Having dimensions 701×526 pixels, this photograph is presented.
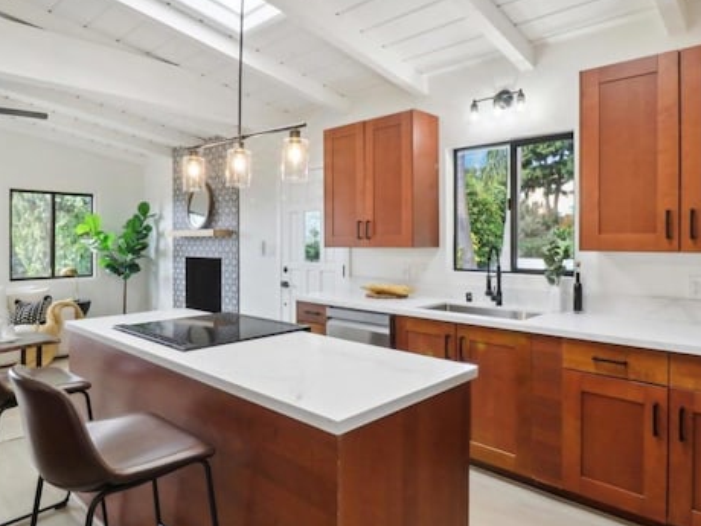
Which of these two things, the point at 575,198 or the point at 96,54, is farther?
the point at 96,54

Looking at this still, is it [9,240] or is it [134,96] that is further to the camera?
[9,240]

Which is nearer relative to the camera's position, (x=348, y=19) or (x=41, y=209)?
(x=348, y=19)

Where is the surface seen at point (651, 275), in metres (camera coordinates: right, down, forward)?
(1.70, 0.07, 2.77)

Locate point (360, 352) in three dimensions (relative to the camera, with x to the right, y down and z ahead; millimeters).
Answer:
(41, 353, 1961)

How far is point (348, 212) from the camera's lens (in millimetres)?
3980

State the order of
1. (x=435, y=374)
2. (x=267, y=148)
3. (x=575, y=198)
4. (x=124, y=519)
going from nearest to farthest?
(x=435, y=374)
(x=124, y=519)
(x=575, y=198)
(x=267, y=148)

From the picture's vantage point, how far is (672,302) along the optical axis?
2686mm

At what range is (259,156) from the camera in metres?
5.46

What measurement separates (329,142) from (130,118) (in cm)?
310

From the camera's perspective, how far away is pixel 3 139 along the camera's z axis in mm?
6506

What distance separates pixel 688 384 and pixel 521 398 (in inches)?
31.6

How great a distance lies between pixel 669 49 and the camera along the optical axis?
272cm

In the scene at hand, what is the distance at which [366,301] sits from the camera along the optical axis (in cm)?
361

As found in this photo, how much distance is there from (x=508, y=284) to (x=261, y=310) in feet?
9.63

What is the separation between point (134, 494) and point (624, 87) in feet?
9.85

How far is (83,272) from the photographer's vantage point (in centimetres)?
735

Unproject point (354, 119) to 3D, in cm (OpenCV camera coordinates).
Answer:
(4, -124, 444)

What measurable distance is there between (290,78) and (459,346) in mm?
2543

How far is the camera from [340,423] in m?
1.22

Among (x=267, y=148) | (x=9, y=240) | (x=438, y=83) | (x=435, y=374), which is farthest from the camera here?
(x=9, y=240)

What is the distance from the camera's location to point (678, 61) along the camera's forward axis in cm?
236

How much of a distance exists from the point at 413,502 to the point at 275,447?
457 mm
